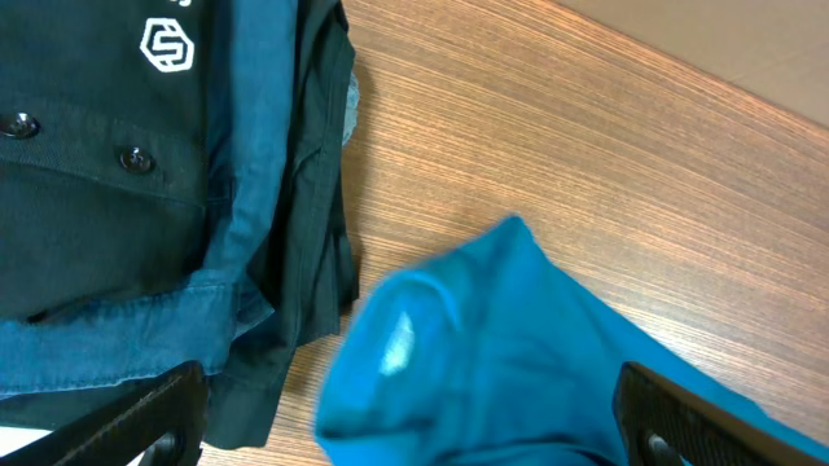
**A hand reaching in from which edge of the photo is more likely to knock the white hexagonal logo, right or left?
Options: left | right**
left

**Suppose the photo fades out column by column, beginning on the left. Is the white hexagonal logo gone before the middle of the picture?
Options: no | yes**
yes

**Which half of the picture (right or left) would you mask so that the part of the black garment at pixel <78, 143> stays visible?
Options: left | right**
right

